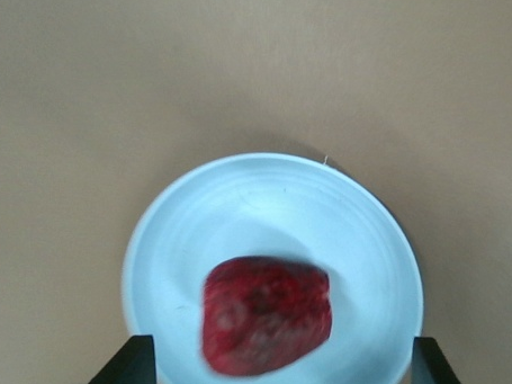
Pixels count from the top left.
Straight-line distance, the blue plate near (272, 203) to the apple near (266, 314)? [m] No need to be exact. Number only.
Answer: 0.08
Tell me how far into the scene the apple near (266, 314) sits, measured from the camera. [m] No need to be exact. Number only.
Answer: 0.24
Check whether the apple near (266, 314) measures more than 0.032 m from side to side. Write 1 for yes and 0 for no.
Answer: 1
